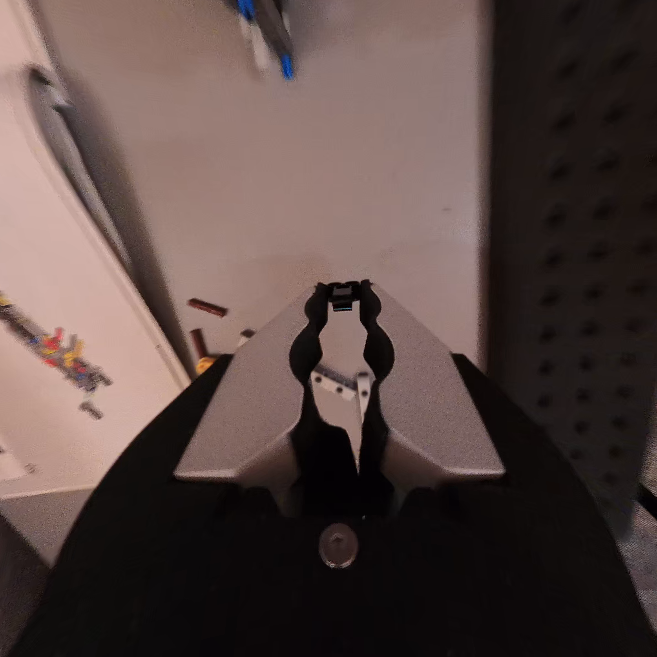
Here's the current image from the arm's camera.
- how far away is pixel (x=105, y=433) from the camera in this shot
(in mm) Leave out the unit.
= 250
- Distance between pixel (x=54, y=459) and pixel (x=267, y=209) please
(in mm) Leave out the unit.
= 261
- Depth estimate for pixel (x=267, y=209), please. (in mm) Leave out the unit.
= 189
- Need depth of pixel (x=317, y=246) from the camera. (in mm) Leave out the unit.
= 193
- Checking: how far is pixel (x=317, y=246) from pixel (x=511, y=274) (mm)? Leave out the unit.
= 113
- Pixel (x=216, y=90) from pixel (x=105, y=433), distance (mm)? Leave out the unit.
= 246
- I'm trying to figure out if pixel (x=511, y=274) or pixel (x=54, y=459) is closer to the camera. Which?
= pixel (x=511, y=274)
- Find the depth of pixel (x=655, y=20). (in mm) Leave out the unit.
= 127
